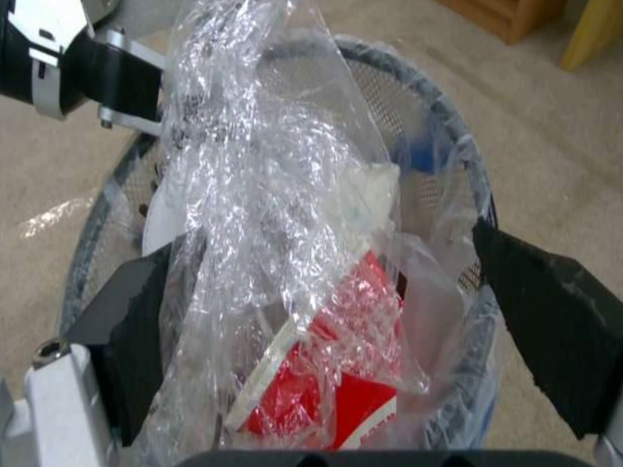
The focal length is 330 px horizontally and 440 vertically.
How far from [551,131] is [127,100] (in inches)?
37.56

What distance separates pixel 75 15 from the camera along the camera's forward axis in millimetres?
184

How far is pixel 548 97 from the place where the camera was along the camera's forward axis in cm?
88.6

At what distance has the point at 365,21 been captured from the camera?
1139 millimetres

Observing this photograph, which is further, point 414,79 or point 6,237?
point 6,237

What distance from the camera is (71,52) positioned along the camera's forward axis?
182 millimetres

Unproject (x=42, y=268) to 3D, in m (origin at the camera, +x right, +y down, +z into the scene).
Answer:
(-0.519, 0.051, 0.632)

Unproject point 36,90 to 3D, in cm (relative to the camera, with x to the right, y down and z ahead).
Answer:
(-15.5, -6.0, 18.5)

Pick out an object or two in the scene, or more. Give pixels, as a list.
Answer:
- red wrapper (329, 385)

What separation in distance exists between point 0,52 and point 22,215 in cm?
70.4

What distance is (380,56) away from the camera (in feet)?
0.729

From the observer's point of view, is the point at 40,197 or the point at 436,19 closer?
the point at 40,197

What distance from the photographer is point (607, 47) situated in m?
1.022

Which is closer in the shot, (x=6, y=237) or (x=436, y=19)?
(x=6, y=237)

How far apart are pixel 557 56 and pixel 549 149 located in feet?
1.290

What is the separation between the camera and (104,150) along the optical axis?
0.815 meters

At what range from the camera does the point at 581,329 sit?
80 mm
